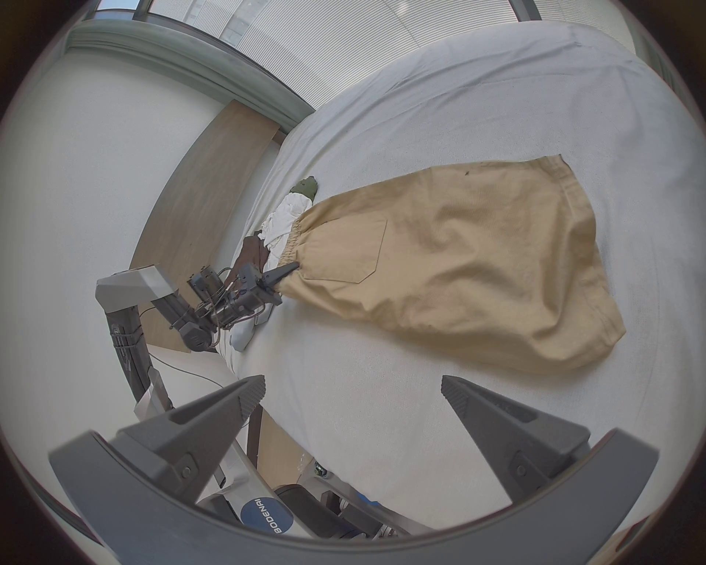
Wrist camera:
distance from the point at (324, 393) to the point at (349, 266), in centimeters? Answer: Around 20.9 cm, point to point.
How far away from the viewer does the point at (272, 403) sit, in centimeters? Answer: Around 36.8 cm.
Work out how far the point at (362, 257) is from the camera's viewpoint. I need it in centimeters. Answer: About 26.7 cm.
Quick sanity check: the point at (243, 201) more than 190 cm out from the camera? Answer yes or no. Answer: No.
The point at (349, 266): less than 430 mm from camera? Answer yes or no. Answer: Yes.
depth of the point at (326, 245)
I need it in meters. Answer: It's about 0.318 m away.
